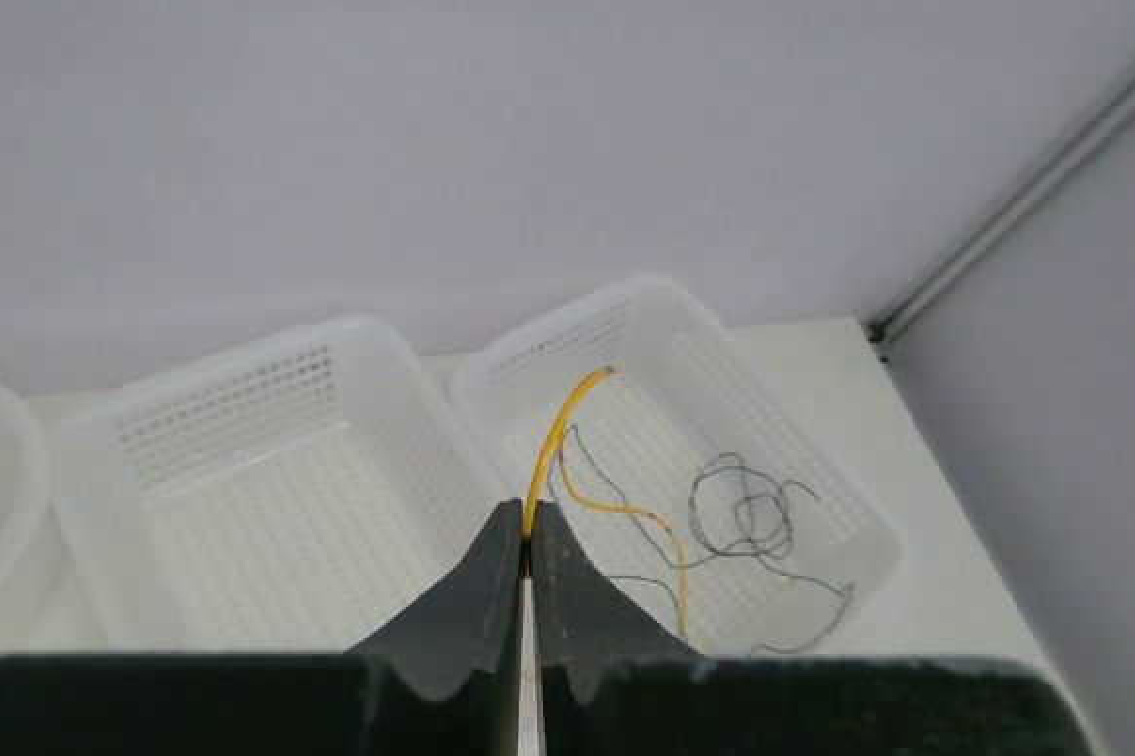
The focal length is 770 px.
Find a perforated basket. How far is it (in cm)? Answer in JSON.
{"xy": [267, 496], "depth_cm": 62.8}
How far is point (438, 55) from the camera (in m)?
0.45
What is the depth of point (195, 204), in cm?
49.7
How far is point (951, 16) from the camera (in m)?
0.54
